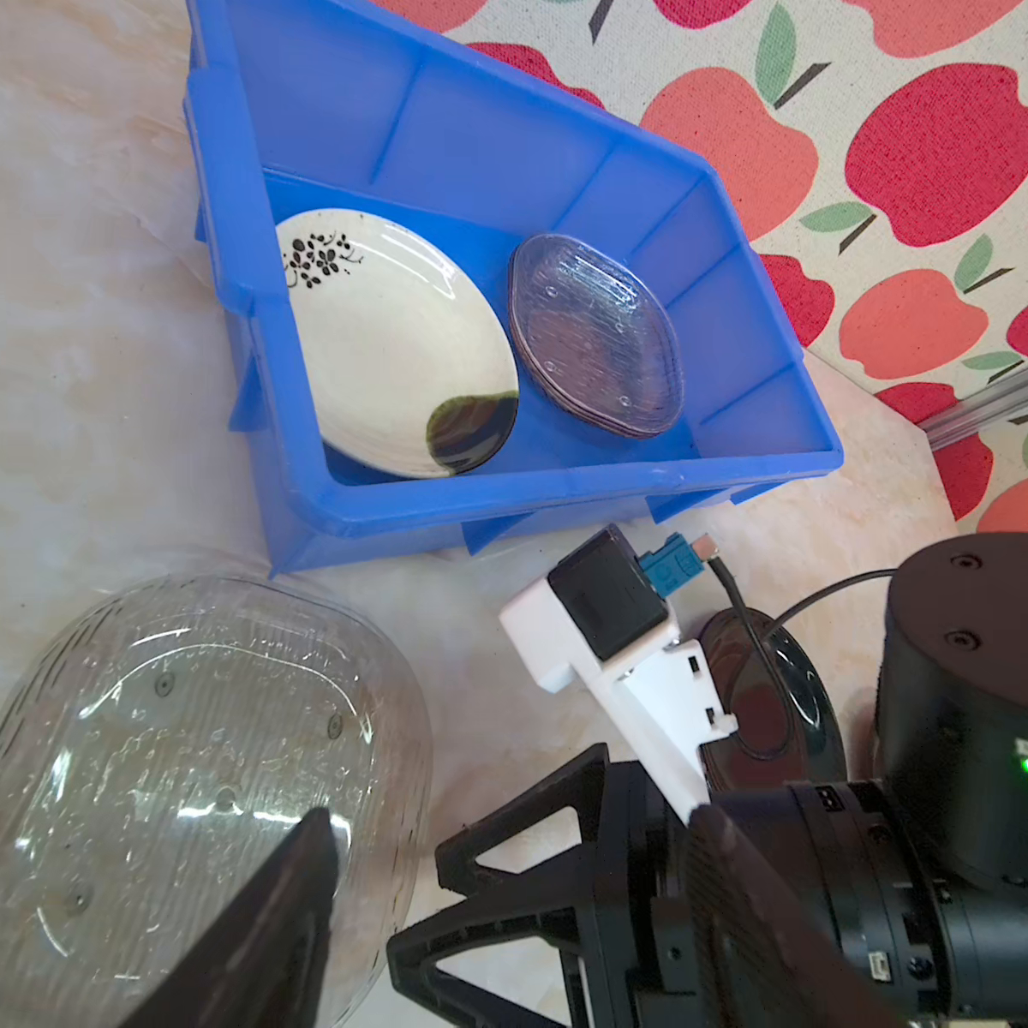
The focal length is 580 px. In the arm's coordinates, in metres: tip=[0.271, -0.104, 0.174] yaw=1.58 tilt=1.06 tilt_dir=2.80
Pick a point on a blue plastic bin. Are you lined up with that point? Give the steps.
Blue plastic bin: pixel (341, 109)
Going straight down, the gripper lands at: (279, 837)
Error right in the image ≈ -0.038 m, ignoring height (the point only appears right of the landing spot because of the viewpoint)
Error up in the image ≈ 0.317 m
Image right, in the arm's axes = (cos(yaw), sin(yaw)) = (cos(1.58), sin(1.58)) = (-0.009, 1.000)
Image up, in the arm's axes = (-sin(yaw), cos(yaw)) = (-1.000, -0.009)
Move = error right × image right + error up × image up = -0.038 × (-0.009, 1.000) + 0.317 × (-1.000, -0.009) = (-0.317, -0.041) m
Goal = tip + move = (0.271, -0.104) + (-0.317, -0.041) = (-0.046, -0.145) m
Distance to move = √((-0.317)² + (-0.041)²) = 0.320 m
Lined up (within 0.02 m)? 0.320 ≥ 0.02, so no
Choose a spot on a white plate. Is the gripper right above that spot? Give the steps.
White plate: pixel (415, 391)
Going straight down, the gripper lands at: (279, 837)
Error right in the image ≈ 0.033 m
Error up in the image ≈ 0.202 m
Image right, in the arm's axes = (cos(yaw), sin(yaw)) = (cos(1.58), sin(1.58)) = (-0.009, 1.000)
Image up, in the arm's axes = (-sin(yaw), cos(yaw)) = (-1.000, -0.009)
Move = error right × image right + error up × image up = 0.033 × (-0.009, 1.000) + 0.202 × (-1.000, -0.009) = (-0.202, 0.031) m
Goal = tip + move = (0.271, -0.104) + (-0.202, 0.031) = (0.069, -0.073) m
Distance to move = √((-0.202)² + 0.031²) = 0.204 m
Lined up (within 0.02 m)? 0.204 ≥ 0.02, so no
